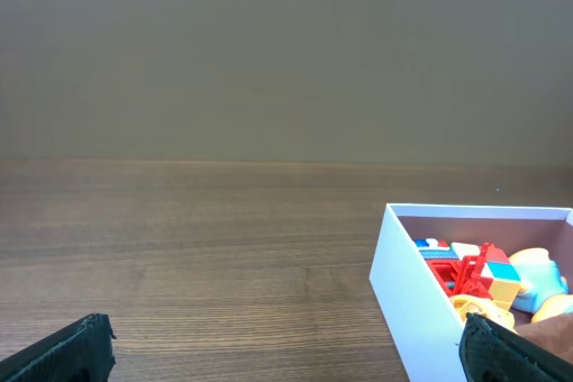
Please tell me the depth of the blue-orange toy seen at (543, 299) as seen from the camera.
A: 323 millimeters
B: 1031 millimeters
C: 577 millimeters
A
In image terms, is the blue-orange toy seen at (543, 299) left of the end effector?
A: Yes
B: No
B
